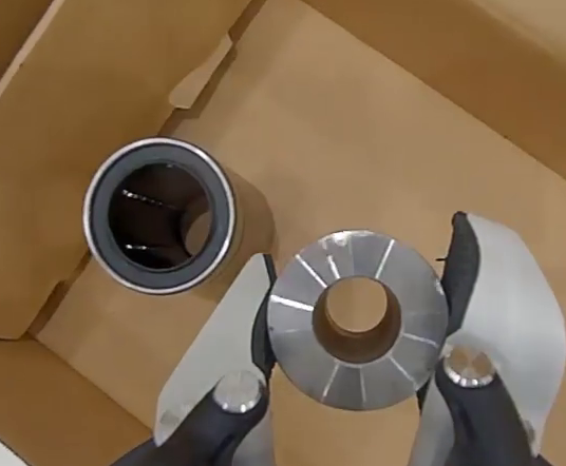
please estimate depth for the point at x=490, y=306
Measure in centimetres.
Answer:
9.4
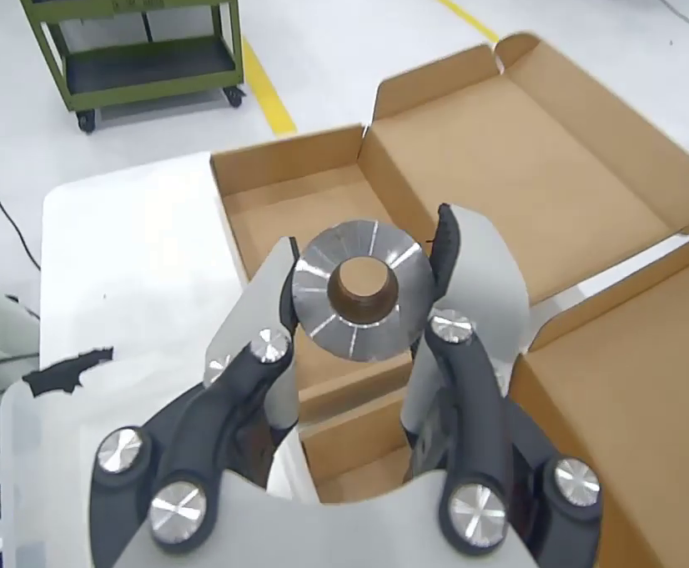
please estimate depth for the point at x=530, y=265
Measure in centimetres.
Answer:
39.4
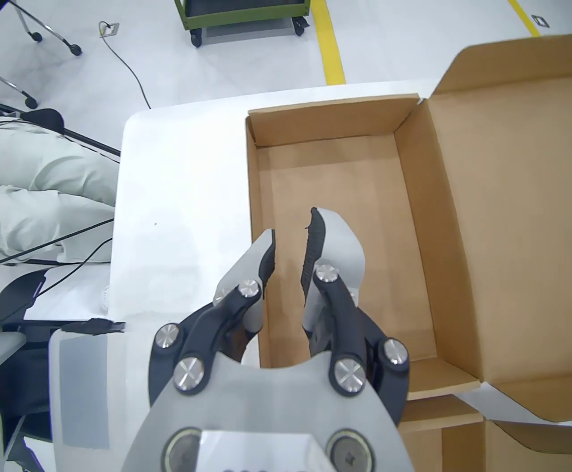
please estimate depth for the point at x=474, y=45
Measure in centimetres.
Answer:
18.2
